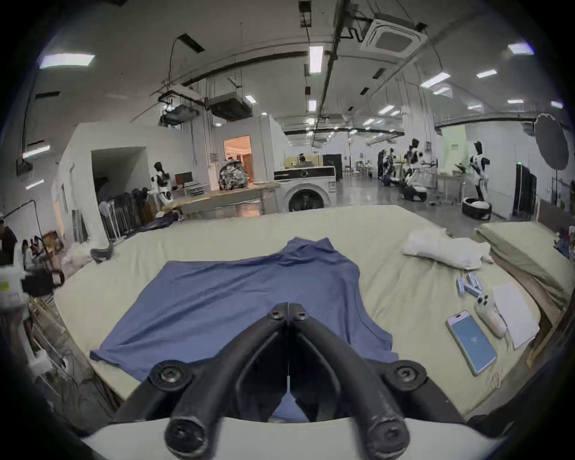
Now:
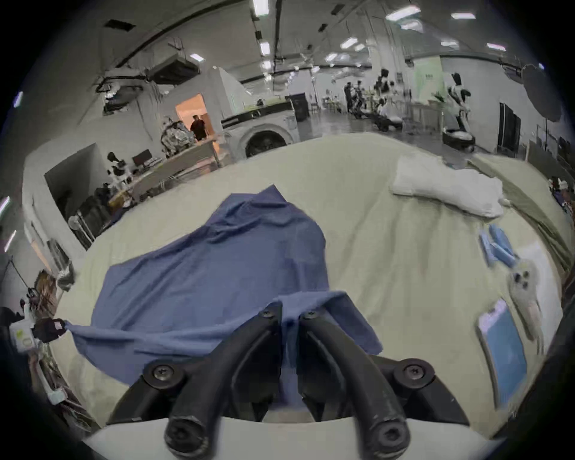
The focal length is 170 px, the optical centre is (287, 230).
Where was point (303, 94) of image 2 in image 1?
[339, 155]
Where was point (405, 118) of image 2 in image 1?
[430, 188]
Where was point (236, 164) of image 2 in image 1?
[286, 214]
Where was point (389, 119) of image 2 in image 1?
[415, 189]
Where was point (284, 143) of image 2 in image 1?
[322, 203]
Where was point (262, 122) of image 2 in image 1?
[308, 181]
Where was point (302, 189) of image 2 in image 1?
[343, 244]
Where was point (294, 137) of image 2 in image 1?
[332, 199]
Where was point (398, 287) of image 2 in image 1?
[398, 301]
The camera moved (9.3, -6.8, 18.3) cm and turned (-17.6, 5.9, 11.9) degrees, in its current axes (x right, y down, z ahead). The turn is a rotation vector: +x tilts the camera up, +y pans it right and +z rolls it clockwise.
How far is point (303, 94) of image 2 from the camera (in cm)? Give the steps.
In image 1: (339, 155)
Lens distortion: too large to triangulate
Estimated depth ≈ 520.7 cm
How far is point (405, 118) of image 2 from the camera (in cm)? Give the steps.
In image 1: (430, 188)
Lens distortion: too large to triangulate
Estimated depth ≈ 281.1 cm
